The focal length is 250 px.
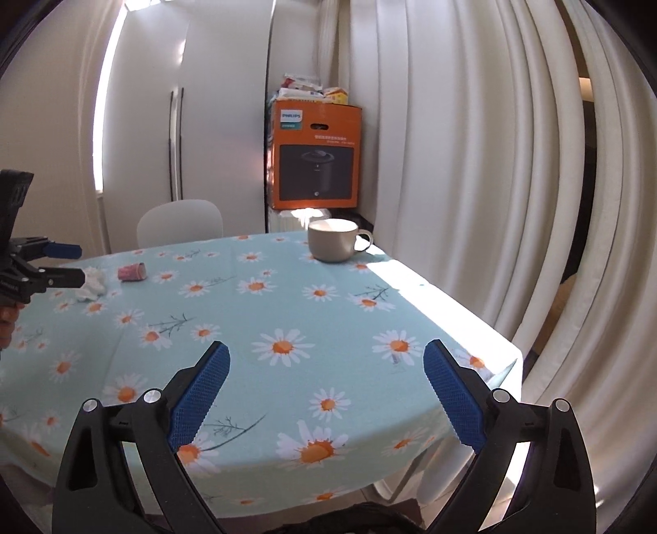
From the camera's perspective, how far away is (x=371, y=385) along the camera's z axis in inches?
8.84

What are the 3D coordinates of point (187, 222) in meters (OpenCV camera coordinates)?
(-0.563, -0.218, 0.930)

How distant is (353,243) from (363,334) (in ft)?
0.78

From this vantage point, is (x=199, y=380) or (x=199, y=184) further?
(x=199, y=184)

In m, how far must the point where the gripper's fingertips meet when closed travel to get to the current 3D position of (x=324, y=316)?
0.20

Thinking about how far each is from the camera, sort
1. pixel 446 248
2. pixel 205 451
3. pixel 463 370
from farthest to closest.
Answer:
pixel 446 248 → pixel 205 451 → pixel 463 370

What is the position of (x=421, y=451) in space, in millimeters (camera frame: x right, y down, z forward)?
(126, 226, 247)

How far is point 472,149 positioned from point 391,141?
0.49 metres

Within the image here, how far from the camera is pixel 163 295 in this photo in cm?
35.9

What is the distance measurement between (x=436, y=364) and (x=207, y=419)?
0.620 ft

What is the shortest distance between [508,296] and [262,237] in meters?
0.67

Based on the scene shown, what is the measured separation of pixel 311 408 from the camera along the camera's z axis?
0.20 m

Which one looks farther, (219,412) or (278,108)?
(278,108)

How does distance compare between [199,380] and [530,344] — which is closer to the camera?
[199,380]

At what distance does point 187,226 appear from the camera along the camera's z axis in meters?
0.93

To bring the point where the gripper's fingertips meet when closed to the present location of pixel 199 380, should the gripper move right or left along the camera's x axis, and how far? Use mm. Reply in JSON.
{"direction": "left", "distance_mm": 47}

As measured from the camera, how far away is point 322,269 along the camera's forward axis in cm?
47.2

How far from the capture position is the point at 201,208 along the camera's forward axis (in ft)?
3.10

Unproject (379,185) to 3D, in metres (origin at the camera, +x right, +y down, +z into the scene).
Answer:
(0.270, -0.422, 1.137)

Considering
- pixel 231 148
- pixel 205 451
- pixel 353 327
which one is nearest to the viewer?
pixel 205 451

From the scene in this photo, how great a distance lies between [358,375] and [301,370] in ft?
0.19

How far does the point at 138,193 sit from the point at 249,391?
1414 mm

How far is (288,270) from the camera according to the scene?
464 mm

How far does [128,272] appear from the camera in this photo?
39.0 centimetres

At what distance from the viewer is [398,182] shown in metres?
1.00

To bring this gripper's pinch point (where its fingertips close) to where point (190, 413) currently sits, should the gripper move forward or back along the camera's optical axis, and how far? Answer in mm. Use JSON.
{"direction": "back", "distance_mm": 59}

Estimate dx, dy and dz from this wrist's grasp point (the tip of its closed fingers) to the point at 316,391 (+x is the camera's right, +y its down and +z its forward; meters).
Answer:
(-0.007, 0.072, 0.089)
